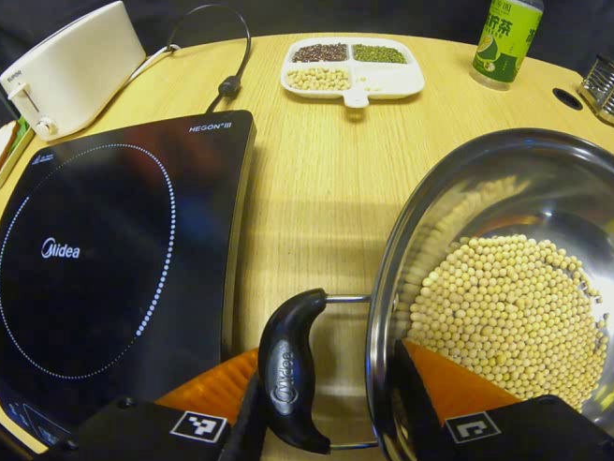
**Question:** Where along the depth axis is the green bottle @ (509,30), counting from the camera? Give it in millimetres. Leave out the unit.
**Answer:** 214

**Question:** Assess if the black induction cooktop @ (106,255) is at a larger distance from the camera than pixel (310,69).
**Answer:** No

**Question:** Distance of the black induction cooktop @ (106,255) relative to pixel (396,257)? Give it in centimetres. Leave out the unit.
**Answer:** 17.4

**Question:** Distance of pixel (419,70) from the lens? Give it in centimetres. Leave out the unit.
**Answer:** 29.6

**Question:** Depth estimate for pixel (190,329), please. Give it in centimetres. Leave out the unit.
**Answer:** 14.0

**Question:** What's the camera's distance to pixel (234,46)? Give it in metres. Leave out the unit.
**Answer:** 0.399

